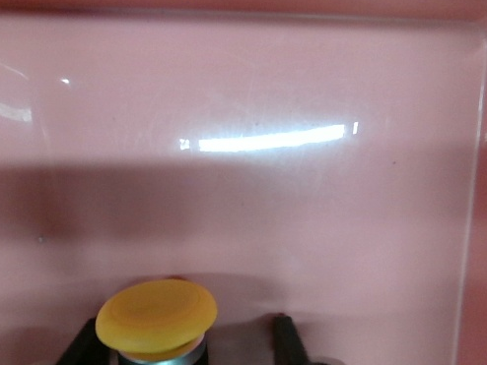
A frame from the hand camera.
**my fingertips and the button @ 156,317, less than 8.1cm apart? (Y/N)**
Y

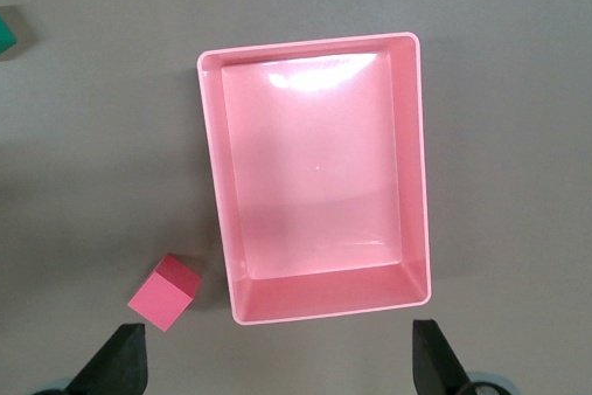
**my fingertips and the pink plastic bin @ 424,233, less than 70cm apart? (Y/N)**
Y

